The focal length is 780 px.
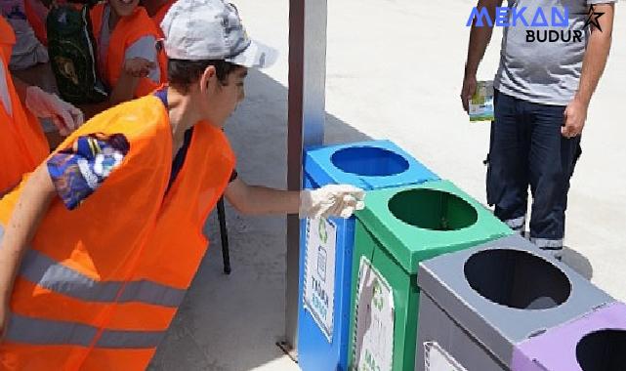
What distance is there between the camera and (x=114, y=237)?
185 centimetres

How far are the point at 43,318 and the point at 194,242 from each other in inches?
16.6

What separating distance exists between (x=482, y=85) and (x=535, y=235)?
66cm

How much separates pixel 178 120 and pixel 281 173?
9.48 feet

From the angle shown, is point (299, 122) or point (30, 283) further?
point (299, 122)

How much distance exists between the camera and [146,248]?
6.45ft

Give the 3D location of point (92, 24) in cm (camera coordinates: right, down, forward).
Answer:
(-94, -69, 334)

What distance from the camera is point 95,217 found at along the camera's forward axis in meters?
1.81

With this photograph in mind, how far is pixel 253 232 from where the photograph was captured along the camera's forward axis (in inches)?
159

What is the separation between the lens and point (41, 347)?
194cm

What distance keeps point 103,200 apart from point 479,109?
1901 mm

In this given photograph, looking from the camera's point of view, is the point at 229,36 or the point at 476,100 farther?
the point at 476,100

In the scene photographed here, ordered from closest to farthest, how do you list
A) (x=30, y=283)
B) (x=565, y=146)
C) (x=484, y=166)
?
(x=30, y=283) → (x=565, y=146) → (x=484, y=166)

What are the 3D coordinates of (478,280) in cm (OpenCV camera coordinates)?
(44, 25, 208)

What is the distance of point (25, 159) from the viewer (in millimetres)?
2318

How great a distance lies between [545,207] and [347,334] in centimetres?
109

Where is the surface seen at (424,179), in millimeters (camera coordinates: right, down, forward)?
(342, -19, 2398)

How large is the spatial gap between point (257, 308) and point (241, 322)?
13 cm

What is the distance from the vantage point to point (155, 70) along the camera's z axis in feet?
10.8

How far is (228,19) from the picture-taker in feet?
6.11

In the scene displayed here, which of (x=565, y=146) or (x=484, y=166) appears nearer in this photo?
(x=565, y=146)

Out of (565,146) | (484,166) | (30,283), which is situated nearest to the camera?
(30,283)

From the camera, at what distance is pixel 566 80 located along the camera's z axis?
2.93 metres
